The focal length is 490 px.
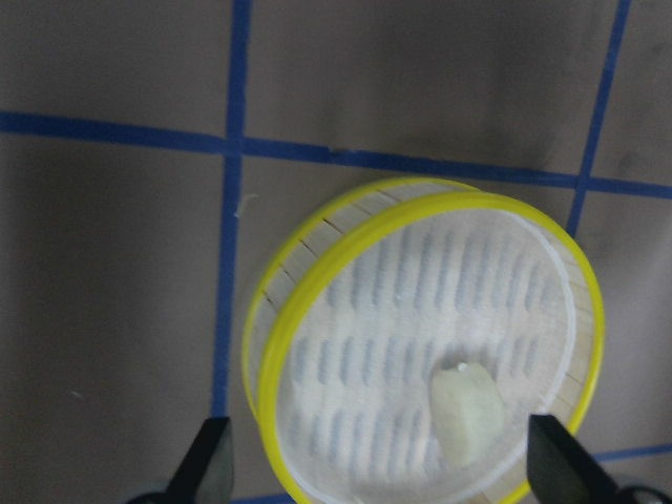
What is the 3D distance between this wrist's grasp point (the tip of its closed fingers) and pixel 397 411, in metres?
0.166

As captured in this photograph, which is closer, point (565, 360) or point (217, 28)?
point (217, 28)

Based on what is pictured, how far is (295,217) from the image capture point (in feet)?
0.949

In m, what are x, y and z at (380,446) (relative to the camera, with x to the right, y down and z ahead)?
(0.027, 0.130, 0.322)

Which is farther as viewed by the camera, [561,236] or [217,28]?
[561,236]

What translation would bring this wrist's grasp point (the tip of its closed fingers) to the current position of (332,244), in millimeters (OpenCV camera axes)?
(-16, -62, 86)

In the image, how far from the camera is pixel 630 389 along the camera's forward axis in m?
0.424

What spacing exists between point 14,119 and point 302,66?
0.478ft

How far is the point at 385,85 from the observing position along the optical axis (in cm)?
28.3

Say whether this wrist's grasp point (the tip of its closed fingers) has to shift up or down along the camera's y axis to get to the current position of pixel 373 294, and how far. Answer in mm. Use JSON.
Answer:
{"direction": "up", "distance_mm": 32}

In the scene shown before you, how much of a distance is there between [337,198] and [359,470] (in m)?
0.181

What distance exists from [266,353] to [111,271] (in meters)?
0.100

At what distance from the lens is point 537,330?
0.335m

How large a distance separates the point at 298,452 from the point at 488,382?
0.137 m

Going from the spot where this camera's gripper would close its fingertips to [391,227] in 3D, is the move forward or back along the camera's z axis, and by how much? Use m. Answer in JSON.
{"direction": "forward", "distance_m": 0.079}

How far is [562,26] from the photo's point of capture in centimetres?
30.6

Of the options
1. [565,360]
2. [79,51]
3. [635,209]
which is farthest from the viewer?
[635,209]

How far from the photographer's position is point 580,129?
332 mm

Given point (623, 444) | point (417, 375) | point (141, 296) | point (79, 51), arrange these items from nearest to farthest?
1. point (79, 51)
2. point (141, 296)
3. point (417, 375)
4. point (623, 444)

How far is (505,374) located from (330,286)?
0.149 meters

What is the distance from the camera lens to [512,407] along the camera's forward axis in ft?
1.131

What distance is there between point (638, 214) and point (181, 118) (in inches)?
13.19

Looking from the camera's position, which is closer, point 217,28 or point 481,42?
point 217,28

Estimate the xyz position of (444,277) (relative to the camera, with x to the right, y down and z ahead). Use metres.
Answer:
(0.065, 0.017, 0.303)

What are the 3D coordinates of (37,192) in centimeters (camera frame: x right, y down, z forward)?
(-15.3, -3.0, 24.5)

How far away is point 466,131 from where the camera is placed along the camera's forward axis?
12.09 inches

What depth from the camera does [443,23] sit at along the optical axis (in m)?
0.283
